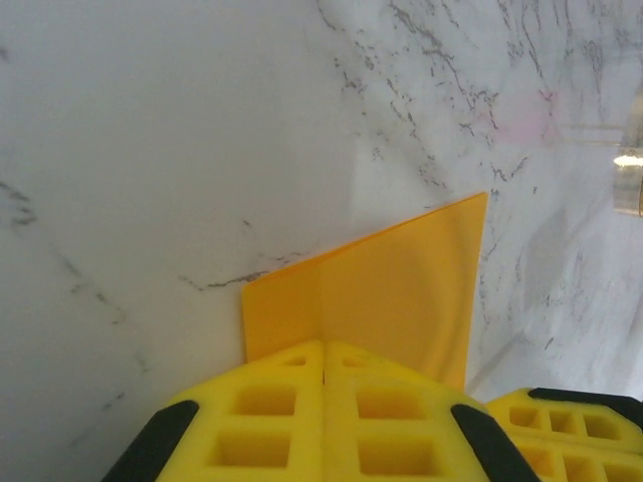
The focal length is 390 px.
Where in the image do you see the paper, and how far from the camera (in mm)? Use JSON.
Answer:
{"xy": [402, 286], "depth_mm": 111}

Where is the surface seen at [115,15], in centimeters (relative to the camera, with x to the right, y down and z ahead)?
(-2.7, -2.9, 5.0)

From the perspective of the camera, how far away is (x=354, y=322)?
0.100 m

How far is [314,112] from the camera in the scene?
76 millimetres

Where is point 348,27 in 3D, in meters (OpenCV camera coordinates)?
(0.006, -0.042, 0.077)

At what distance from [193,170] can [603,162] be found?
0.258 meters

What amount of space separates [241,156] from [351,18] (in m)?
0.036

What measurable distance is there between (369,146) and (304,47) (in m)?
0.027

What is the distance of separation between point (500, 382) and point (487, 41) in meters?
0.159

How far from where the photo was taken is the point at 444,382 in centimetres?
14.7

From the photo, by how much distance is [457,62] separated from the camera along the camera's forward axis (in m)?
0.105

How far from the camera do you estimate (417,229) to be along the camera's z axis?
0.361 ft

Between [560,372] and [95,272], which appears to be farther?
[560,372]

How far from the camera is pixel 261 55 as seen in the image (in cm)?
6.6

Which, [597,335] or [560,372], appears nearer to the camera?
[560,372]

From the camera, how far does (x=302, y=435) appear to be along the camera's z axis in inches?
2.17

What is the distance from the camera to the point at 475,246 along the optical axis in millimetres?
139
